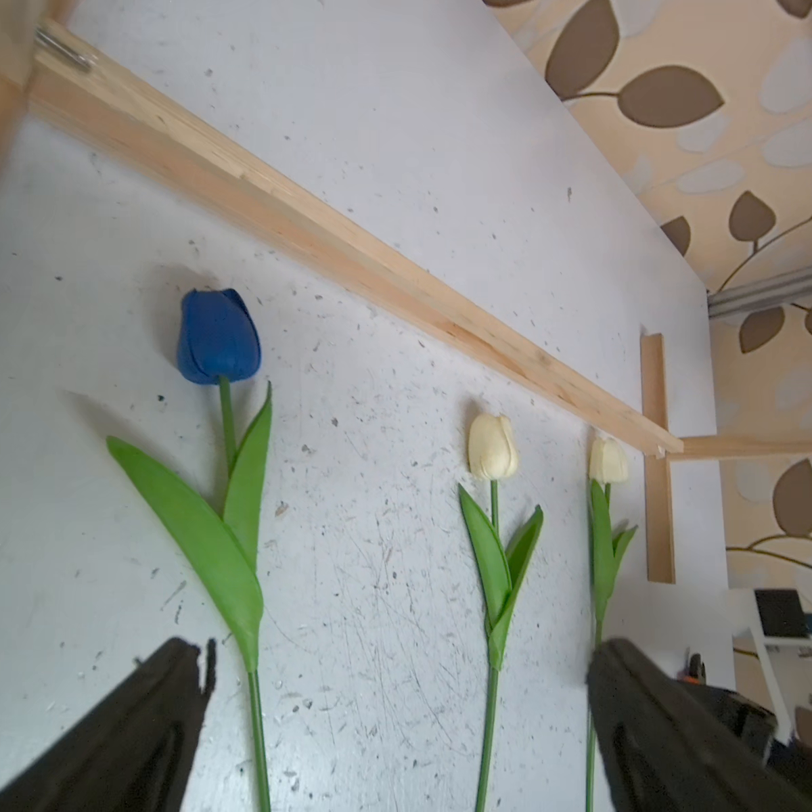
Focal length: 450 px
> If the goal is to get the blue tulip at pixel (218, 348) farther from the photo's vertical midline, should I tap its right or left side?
Right
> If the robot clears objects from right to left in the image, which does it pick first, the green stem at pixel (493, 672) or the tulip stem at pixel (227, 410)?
The green stem
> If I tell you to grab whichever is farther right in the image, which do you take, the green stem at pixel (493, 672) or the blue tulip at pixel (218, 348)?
The green stem
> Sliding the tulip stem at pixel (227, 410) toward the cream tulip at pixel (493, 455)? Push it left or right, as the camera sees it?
Right
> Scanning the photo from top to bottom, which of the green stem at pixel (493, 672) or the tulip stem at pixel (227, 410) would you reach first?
The tulip stem
